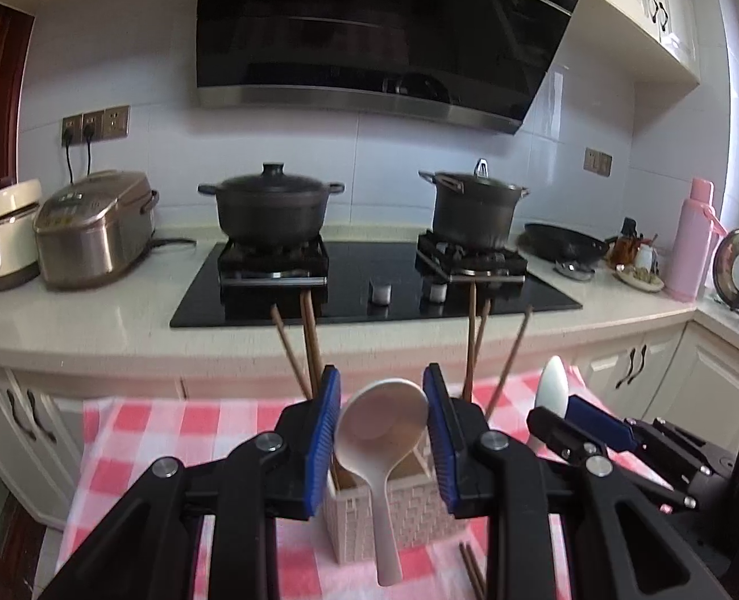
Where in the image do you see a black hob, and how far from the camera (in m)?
[378, 286], 0.588 m

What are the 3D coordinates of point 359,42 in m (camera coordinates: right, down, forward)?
(-0.029, -0.593, 0.654)

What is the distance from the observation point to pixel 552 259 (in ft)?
3.19

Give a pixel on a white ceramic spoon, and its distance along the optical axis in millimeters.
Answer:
(381, 428), 123 millimeters

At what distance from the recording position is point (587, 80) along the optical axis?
3.161ft

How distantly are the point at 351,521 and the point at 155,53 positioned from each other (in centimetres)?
112.4

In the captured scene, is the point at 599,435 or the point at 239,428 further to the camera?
the point at 239,428

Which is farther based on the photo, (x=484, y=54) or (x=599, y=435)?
(x=484, y=54)

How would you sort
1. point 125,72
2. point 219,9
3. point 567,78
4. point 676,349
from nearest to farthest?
point 219,9 < point 125,72 < point 676,349 < point 567,78

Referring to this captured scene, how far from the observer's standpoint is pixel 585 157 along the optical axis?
110.3cm

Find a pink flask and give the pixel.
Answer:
(694, 240)

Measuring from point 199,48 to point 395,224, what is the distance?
756 millimetres

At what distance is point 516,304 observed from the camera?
2.162ft

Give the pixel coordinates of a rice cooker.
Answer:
(94, 229)

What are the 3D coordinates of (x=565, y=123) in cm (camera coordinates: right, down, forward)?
(72.2, -65.0, 103.0)

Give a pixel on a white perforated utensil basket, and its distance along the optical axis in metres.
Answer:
(401, 519), 0.251 metres

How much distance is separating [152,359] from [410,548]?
39.8 cm

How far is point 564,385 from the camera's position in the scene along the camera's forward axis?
0.18 m

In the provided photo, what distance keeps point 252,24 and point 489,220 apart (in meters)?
0.69

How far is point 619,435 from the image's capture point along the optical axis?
156 mm

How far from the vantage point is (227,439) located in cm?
41.7

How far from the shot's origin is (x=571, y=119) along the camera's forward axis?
1027mm
